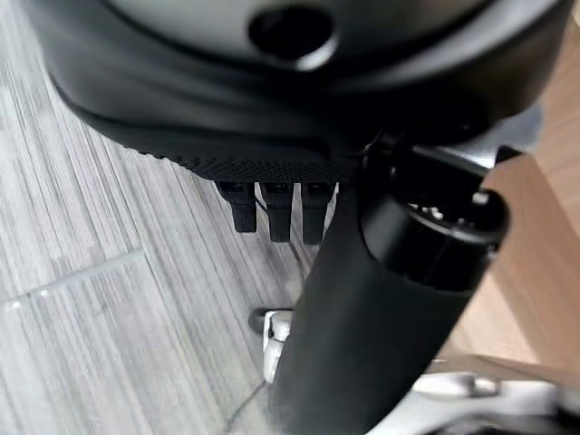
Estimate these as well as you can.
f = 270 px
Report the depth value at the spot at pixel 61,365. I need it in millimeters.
Roughly 494 mm.
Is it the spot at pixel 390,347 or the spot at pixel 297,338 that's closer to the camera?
The spot at pixel 390,347 is nearer the lens.
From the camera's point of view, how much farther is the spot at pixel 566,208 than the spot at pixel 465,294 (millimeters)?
That's about 470 mm.
